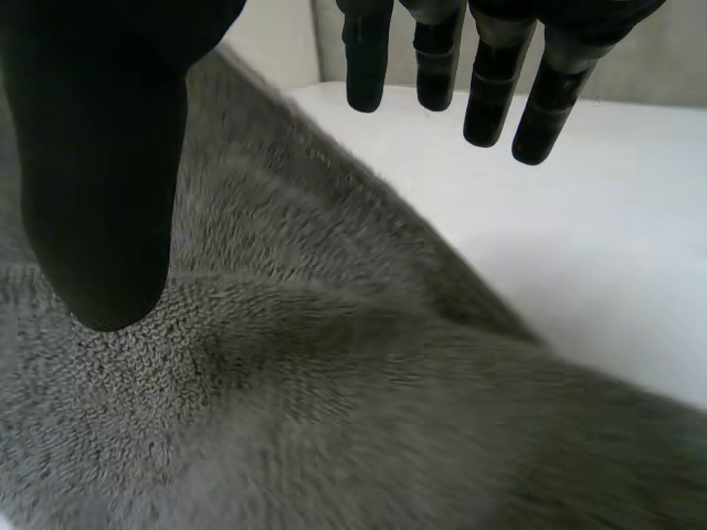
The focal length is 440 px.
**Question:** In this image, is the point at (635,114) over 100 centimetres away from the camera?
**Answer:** no

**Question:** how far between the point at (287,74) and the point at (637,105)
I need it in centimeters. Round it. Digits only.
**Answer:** 61

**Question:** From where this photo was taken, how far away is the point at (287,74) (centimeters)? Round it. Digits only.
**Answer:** 87

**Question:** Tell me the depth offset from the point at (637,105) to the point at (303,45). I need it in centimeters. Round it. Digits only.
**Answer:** 34

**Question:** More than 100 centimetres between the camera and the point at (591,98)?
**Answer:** no

